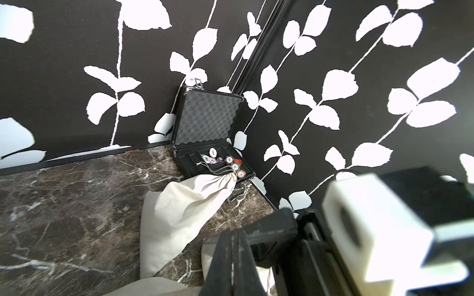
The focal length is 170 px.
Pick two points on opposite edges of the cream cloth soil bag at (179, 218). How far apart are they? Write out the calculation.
Real size ≈ 16.4 cm
Opposite edges: (147, 192), (197, 233)
Size in pixels = sqrt((197 - 147)^2 + (233 - 192)^2) = 65 px
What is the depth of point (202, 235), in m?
0.46
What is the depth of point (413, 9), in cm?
43.8
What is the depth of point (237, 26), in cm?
55.7
